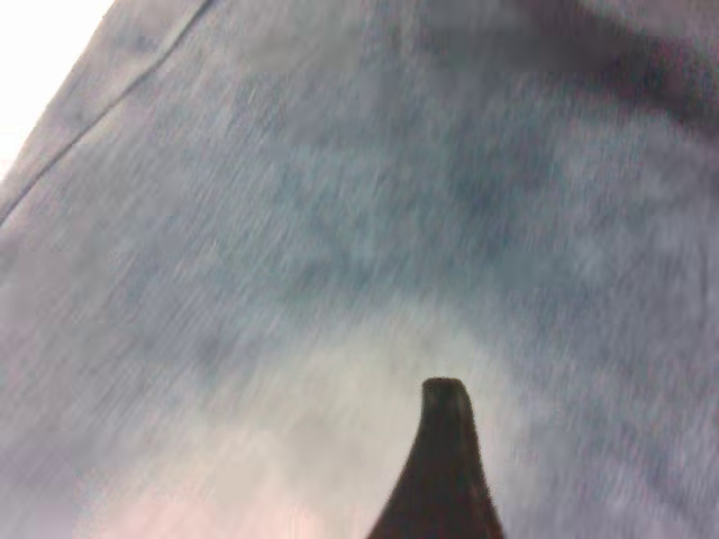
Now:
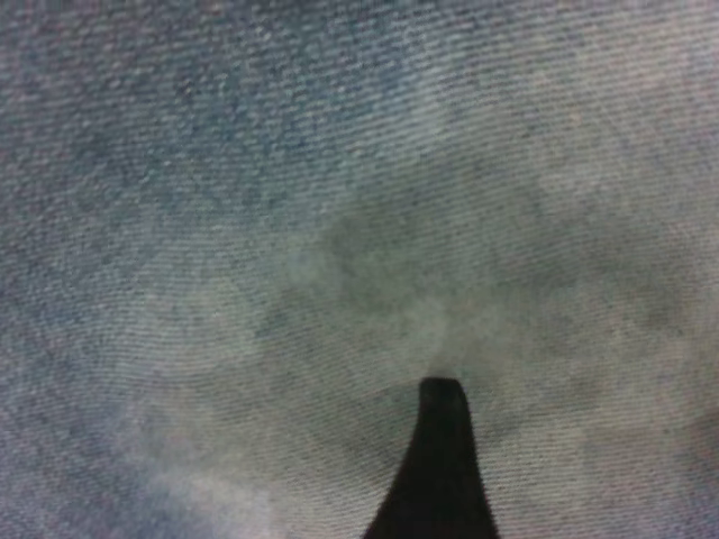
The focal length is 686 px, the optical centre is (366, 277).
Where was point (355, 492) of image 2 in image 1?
out of view
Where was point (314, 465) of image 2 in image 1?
out of view
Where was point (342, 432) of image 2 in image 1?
out of view
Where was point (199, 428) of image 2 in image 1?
out of view
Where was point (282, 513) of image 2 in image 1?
out of view
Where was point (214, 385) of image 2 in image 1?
out of view
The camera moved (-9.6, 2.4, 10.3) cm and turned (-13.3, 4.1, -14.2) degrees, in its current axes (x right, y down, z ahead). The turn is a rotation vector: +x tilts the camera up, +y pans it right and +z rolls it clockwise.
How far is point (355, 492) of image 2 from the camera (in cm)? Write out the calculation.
Same point in image 1: out of view, so can't triangulate
Estimated depth: about 13.4 cm
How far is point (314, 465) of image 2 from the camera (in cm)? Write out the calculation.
Same point in image 1: out of view, so can't triangulate
Estimated depth: about 13.1 cm
